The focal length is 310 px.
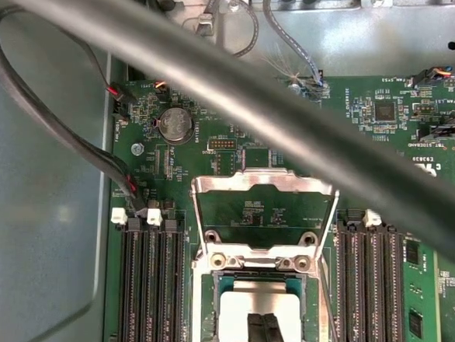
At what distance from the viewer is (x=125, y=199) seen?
0.603 feet

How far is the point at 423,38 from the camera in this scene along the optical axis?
7.82 inches

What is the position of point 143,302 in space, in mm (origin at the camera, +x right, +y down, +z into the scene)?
(-49, 76, 175)

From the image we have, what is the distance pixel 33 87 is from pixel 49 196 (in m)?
0.047

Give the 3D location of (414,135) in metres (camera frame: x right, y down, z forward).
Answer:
(0.107, -0.020, 0.177)

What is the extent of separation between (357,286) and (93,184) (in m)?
0.157

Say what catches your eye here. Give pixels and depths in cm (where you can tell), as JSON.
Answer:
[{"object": "thick grey cable", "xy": [229, 89]}, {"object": "cpu cover", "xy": [264, 191], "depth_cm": 17.9}]

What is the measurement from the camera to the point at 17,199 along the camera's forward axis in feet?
0.376

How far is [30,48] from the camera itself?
12.1cm

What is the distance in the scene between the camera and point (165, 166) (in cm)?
18.6

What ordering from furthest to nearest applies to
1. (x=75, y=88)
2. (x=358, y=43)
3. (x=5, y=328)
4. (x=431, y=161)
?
(x=358, y=43) → (x=431, y=161) → (x=75, y=88) → (x=5, y=328)

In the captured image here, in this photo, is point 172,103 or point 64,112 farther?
point 172,103

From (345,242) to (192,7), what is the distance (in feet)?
0.608

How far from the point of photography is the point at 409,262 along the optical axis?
0.515ft

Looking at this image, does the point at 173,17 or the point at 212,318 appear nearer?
the point at 212,318

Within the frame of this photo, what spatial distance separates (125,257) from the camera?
0.177m

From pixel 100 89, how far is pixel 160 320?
139 mm

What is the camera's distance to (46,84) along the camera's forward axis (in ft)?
0.429
